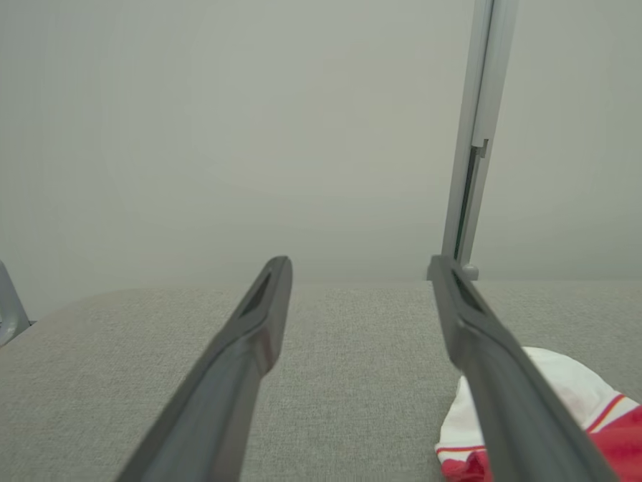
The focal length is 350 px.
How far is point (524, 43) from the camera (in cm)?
59.6
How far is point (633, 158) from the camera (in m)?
0.684
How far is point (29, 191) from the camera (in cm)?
66.6
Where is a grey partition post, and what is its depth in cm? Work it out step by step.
Pixel: (488, 61)
Endpoints: (460, 118), (496, 123)
Span in the image = √((496 − 460)² + (123 − 118)²) = 36 px
Actual span ≈ 6.7 cm
Distance from the camera = focal length × actual span ÷ span in the image = 350 × 6.7 ÷ 36 = 65.1 cm
